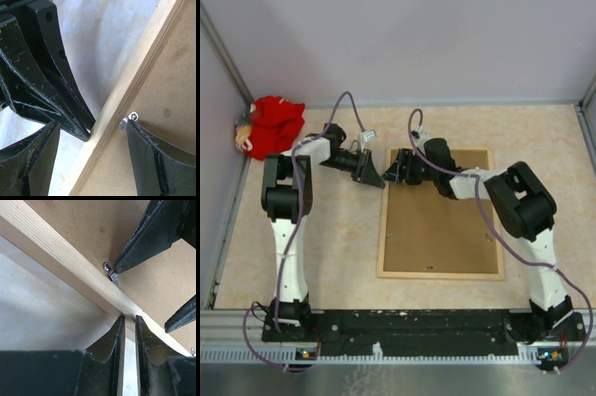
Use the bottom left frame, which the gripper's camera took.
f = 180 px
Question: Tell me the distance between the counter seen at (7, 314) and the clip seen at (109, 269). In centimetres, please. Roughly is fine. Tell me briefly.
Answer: About 8 cm.

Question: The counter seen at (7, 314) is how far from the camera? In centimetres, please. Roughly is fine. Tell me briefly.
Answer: 11 cm or so.

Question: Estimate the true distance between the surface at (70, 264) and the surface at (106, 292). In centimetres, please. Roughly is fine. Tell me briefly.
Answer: Looks like 3 cm.

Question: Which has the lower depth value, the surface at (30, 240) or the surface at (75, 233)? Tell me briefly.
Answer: The surface at (30, 240) is nearer.

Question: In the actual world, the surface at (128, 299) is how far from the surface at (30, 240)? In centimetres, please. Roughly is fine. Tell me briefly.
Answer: It comes to 8 cm.

